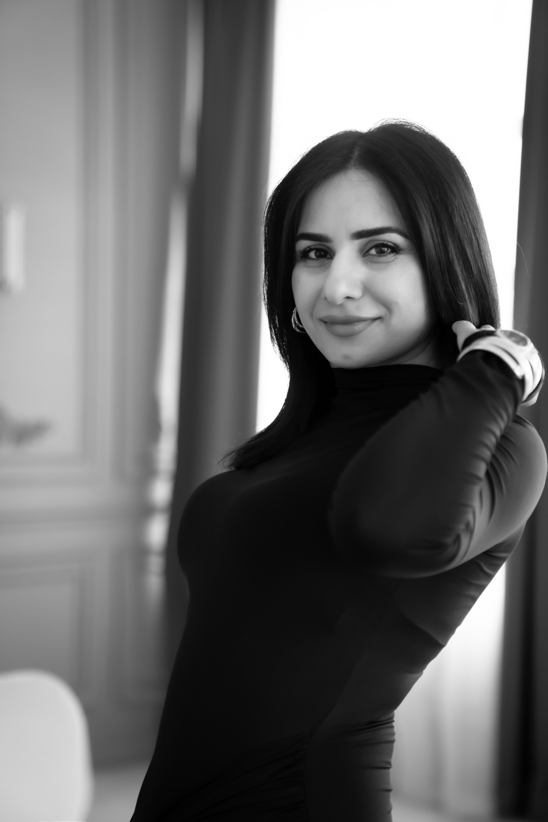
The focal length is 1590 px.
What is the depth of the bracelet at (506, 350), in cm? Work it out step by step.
Edges: (467, 334), (542, 384)
Real size ≈ 8.2 cm
Size in the image = sqrt((542 - 467)^2 + (384 - 334)^2) = 90 px
Depth = focal length * real size / size in the image = 1590 * 8.2 / 90 = 144.9 cm
